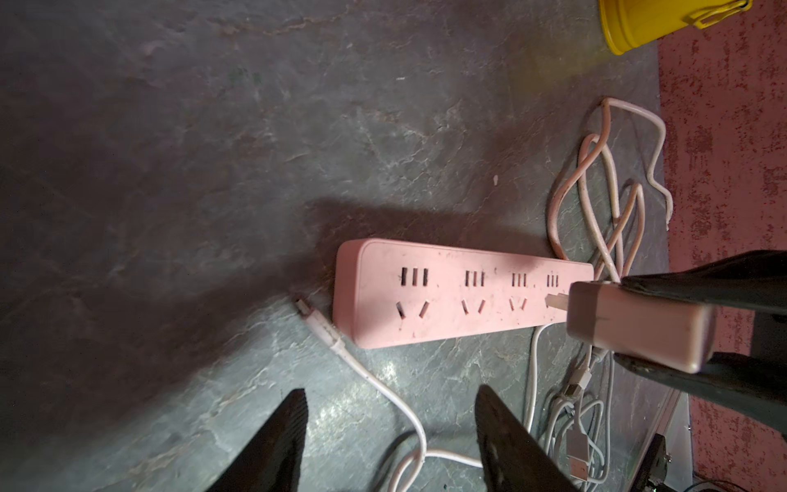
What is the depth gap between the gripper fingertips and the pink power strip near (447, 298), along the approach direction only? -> 5.1 cm
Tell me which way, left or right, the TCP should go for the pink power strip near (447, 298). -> right
